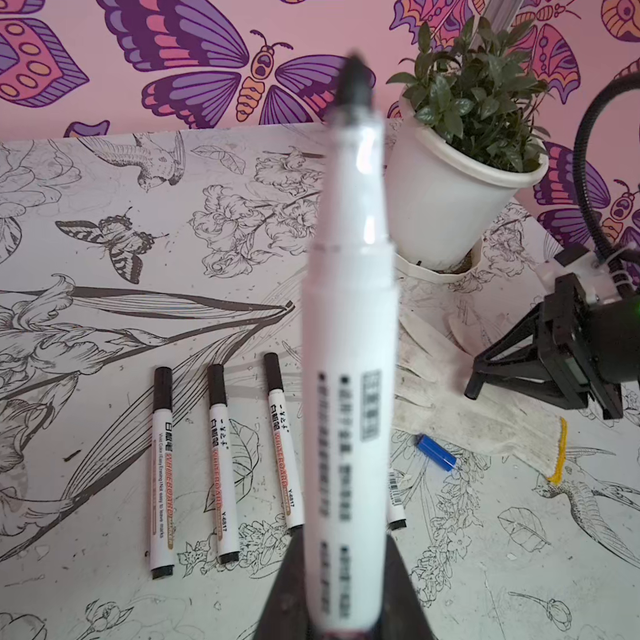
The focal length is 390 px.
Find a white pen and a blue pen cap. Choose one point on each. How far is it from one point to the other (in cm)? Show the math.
White pen: pixel (219, 405), depth ≈ 30.0 cm
Blue pen cap: pixel (425, 443), depth ≈ 33.8 cm
Difference in the image plane ≈ 17.2 cm
Depth difference = 33.8 - 30.0 = 3.8 cm
Total distance = √(difference in the image plane² + depth difference²) = √(17.2² + 3.8²) = 17.6 cm
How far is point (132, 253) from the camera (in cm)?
36.3
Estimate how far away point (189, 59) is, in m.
0.44
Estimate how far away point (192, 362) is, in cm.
32.5
